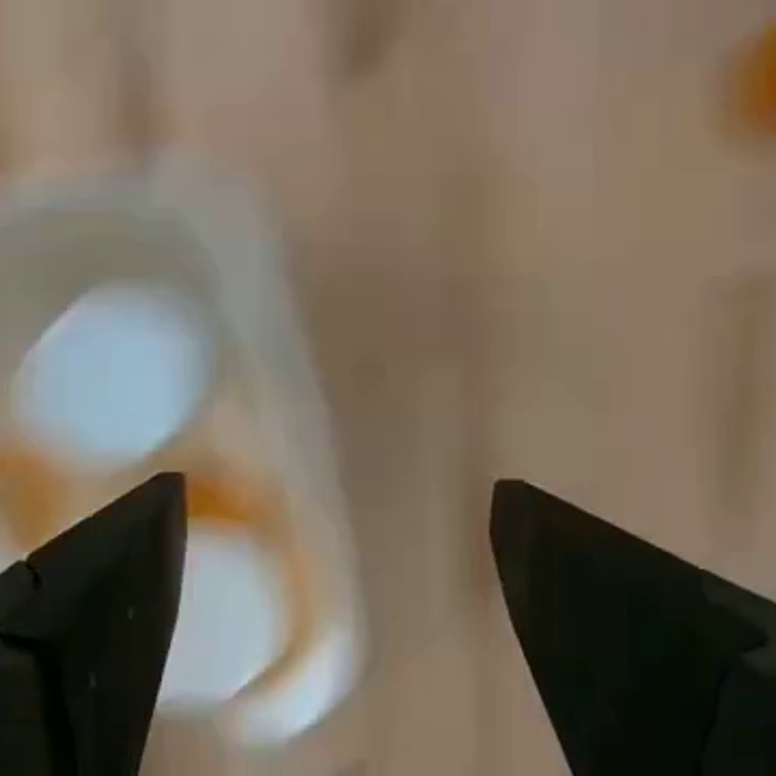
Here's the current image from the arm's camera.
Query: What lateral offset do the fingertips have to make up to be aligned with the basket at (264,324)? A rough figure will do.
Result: Left by 0.02 metres
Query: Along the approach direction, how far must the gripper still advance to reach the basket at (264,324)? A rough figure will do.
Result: 0.12 metres
